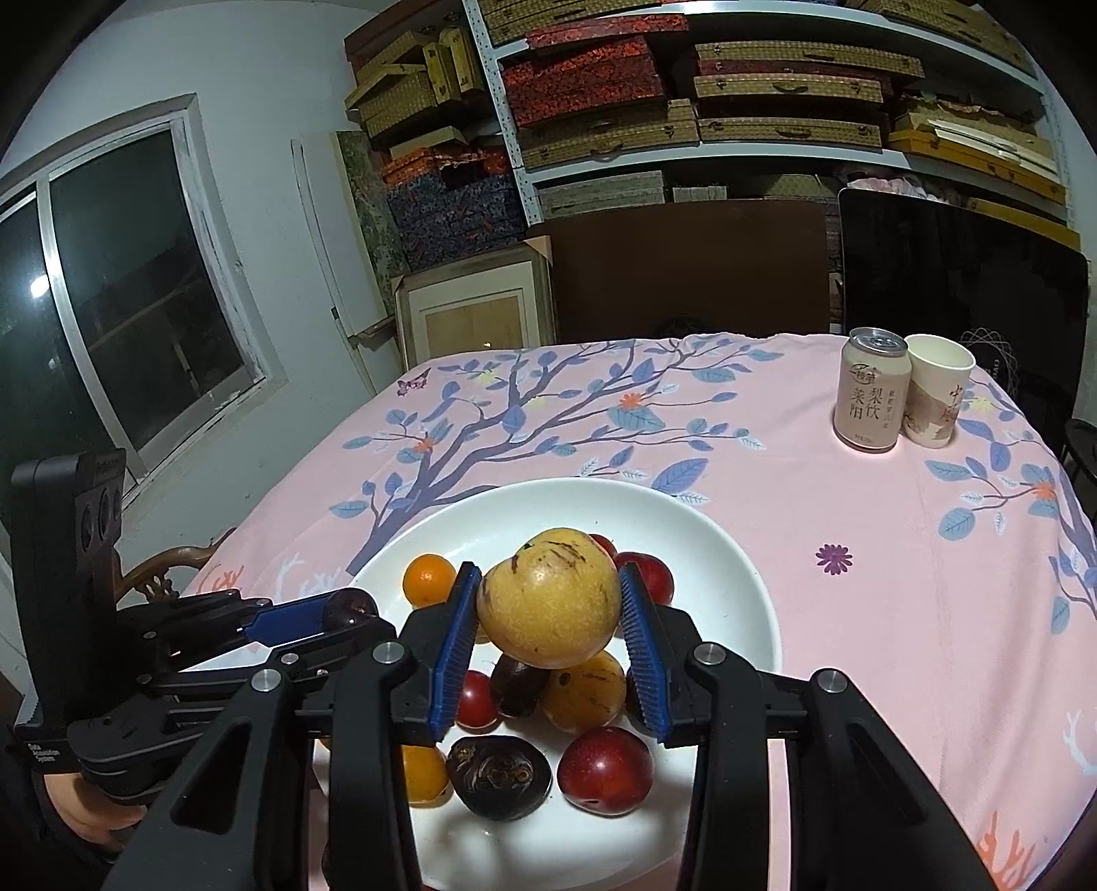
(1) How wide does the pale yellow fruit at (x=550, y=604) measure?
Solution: About 39mm
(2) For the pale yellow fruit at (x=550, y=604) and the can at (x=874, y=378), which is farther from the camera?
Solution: The can
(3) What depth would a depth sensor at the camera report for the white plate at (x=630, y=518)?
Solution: About 265mm
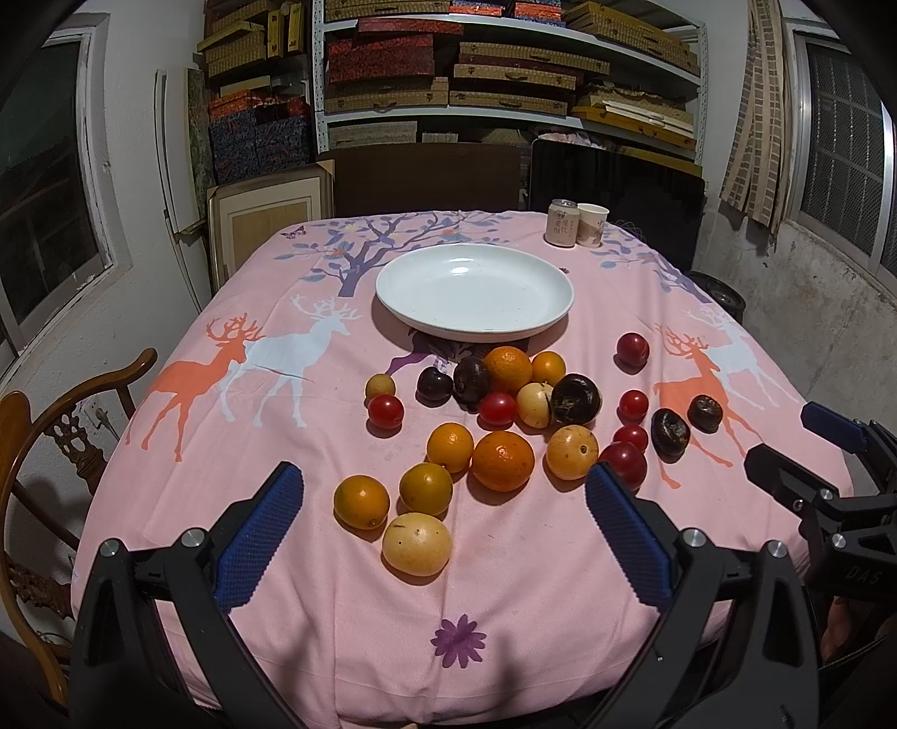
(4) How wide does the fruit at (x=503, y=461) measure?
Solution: About 44mm
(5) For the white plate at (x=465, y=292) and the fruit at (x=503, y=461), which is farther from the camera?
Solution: The white plate
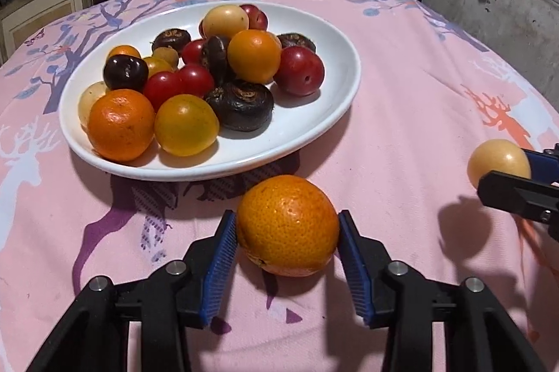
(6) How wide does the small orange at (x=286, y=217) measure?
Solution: About 43mm
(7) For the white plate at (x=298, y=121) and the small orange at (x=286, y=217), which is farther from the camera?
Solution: The white plate
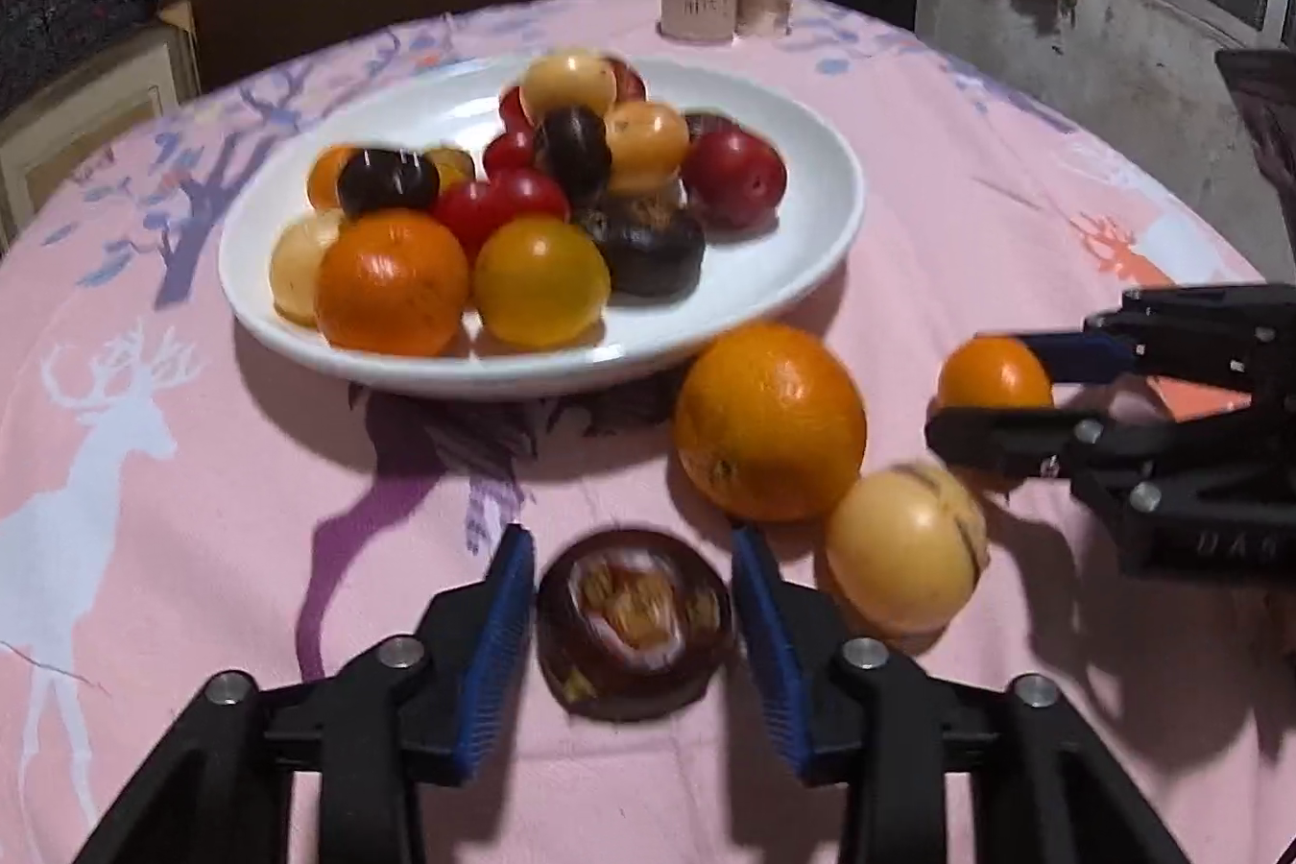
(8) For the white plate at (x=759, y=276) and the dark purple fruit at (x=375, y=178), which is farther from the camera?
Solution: The white plate
